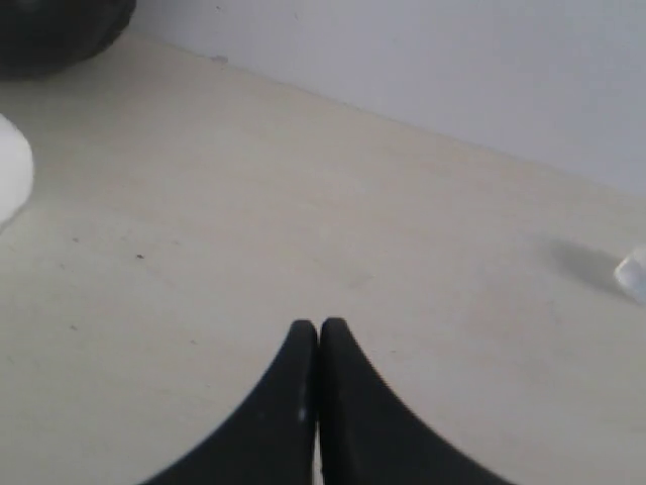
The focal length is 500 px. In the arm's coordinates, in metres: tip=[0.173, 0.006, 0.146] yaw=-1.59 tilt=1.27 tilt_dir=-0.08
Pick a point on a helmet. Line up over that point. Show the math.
Helmet: at (47, 35)
Where the gripper would land: below the image
Error right in the image: about -0.214 m
Error up in the image: about 0.354 m
Image right, in the arm's axes = (cos(yaw), sin(yaw)) = (cos(-1.59), sin(-1.59)) = (-0.019, -1.000)
Image up, in the arm's axes = (-sin(yaw), cos(yaw)) = (1.000, -0.019)
Move = error right * image right + error up * image up = -0.214 * (-0.019, -1.000) + 0.354 * (1.000, -0.019) = (0.358, 0.207) m
Goal = tip + move = (0.173, 0.006) + (0.358, 0.207) = (0.531, 0.213) m
Length of the move = sqrt(0.358^2 + 0.207^2) = 0.414 m
Lined up to begin with (within 0.02 m)? 0.414 >= 0.02, so no
